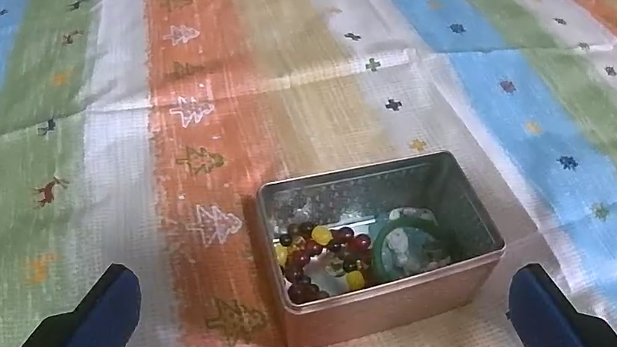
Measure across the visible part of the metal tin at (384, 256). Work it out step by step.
Physical size ≈ 10.9 cm
Opposite edges: (360, 166), (402, 324)
Apparent size = sqrt((402 - 360)^2 + (324 - 166)^2) = 163 px
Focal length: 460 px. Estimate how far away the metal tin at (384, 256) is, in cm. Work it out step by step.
Depth = focal length * physical size / apparent size = 460 * 10.9 / 163 = 30.8 cm
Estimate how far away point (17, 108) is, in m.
0.406
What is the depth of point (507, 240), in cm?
33.2
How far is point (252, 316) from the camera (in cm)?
28.6
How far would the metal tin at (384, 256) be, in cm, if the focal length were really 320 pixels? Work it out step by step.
Depth = focal length * physical size / apparent size = 320 * 10.9 / 163 = 21.4 cm
